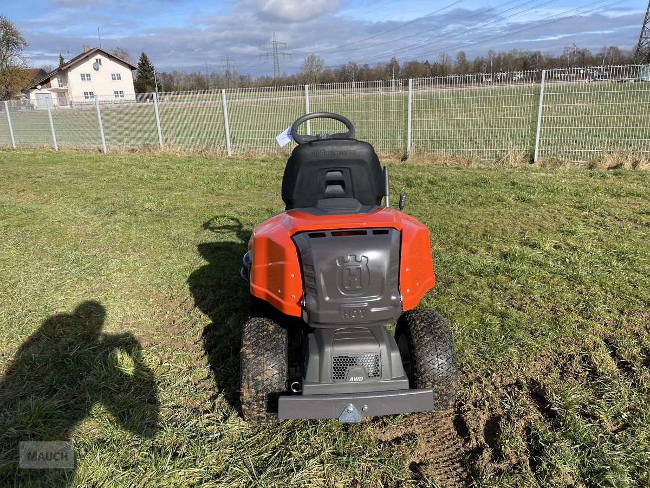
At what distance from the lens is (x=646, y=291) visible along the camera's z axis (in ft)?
12.2

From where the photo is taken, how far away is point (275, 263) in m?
2.30

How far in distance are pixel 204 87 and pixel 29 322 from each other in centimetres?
4225

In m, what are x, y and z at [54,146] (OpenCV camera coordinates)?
(-9.32, -3.37, 15.95)

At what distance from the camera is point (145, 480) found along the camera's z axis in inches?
83.9

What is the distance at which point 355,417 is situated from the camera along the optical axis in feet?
7.15

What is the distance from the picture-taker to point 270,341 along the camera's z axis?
7.94 ft

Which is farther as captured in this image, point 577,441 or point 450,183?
point 450,183

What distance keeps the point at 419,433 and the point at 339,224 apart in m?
1.18

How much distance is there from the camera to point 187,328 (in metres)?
3.56

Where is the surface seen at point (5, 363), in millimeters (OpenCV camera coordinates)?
(-2095, 784, 3037)

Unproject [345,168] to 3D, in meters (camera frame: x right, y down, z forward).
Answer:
(0.13, -0.47, 2.88)

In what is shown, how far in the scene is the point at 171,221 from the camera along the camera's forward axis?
244 inches

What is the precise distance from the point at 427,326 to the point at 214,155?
10.9 metres

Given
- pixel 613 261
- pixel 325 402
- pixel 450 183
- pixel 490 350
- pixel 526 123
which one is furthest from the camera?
pixel 526 123

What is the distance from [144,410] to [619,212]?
5.80 meters

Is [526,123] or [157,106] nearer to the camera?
[526,123]

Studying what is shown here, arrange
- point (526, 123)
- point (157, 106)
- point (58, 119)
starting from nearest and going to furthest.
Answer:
point (526, 123) → point (157, 106) → point (58, 119)

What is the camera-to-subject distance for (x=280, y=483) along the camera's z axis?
6.92 feet

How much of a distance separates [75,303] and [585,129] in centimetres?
934

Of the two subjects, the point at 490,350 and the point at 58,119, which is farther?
the point at 58,119

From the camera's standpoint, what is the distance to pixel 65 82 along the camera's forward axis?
182 ft

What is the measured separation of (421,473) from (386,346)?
23.6 inches
